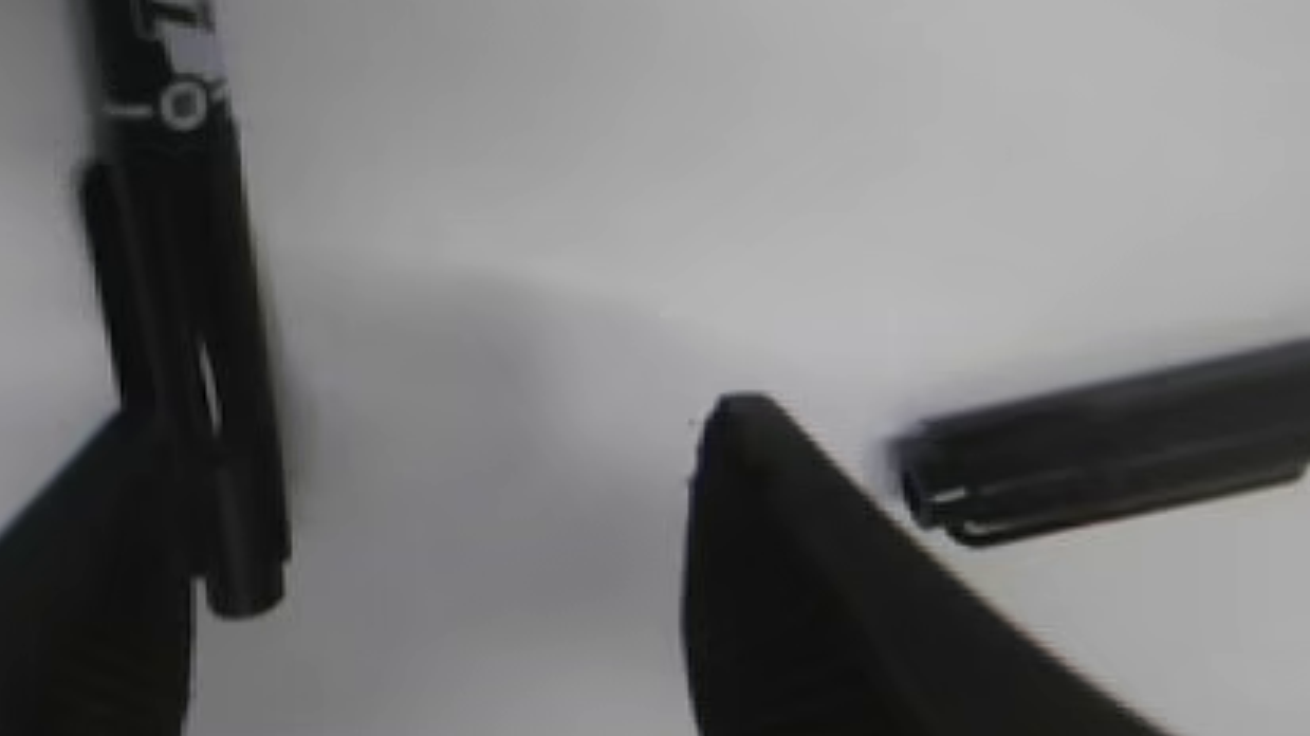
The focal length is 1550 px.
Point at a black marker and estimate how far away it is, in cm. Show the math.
Position in the image: (1200, 433)
Endpoints: (1179, 368), (1207, 498)
Apparent size = sqrt((1207 - 1179)^2 + (498 - 368)^2) = 133 px
Actual size ≈ 1.3 cm
Depth = focal length * actual size / apparent size = 1550 * 1.3 / 133 = 15.2 cm
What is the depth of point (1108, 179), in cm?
14.8
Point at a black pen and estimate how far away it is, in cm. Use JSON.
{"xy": [163, 188], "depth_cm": 12.9}
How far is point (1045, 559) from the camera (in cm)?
16.2
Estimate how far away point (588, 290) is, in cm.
14.6
